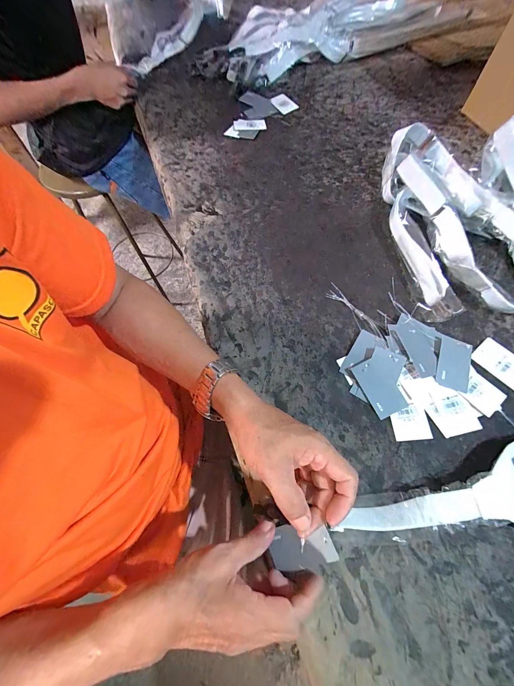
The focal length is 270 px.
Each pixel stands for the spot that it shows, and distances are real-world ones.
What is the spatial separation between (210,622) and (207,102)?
0.924m

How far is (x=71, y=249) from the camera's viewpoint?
0.251 metres

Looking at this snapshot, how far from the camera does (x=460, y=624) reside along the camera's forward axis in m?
0.253

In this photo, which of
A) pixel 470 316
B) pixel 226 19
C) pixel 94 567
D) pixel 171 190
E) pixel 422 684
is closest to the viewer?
pixel 422 684

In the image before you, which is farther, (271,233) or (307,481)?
(271,233)

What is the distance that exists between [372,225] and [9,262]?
1.628ft

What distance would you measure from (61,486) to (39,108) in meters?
0.844

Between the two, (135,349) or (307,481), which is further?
(135,349)

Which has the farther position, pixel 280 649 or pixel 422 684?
pixel 280 649

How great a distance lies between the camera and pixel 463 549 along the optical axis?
27.7 centimetres

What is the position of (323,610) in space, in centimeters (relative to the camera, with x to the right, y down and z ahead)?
(6.4, 25.6, 25.8)

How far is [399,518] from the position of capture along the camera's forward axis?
0.895 ft

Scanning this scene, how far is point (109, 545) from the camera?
30.9 cm

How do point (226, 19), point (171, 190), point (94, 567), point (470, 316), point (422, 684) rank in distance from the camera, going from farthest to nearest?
1. point (226, 19)
2. point (171, 190)
3. point (470, 316)
4. point (94, 567)
5. point (422, 684)

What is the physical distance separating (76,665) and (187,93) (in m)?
0.982

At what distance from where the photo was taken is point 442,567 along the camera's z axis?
272 mm

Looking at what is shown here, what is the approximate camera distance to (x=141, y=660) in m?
0.221

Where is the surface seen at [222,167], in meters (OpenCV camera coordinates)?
(-0.072, -0.364, 0.560)

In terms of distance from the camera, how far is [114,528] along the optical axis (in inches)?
12.01

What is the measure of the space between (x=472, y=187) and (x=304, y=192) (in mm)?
290

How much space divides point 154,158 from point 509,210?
2.210 feet

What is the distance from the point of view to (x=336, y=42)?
0.700 metres

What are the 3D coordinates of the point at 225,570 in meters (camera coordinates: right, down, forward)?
(-0.028, 0.204, 0.243)
